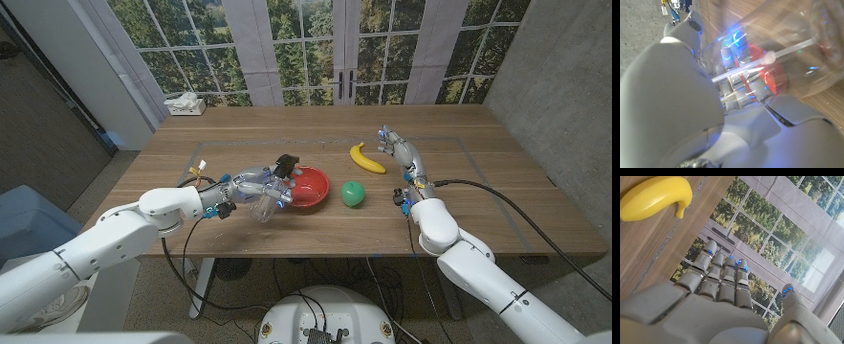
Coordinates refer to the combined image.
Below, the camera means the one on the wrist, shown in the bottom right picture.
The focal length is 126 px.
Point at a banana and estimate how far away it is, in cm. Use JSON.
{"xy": [655, 197], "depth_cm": 17.5}
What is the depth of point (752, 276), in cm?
67.5
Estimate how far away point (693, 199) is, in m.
0.345
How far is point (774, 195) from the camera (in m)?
0.646
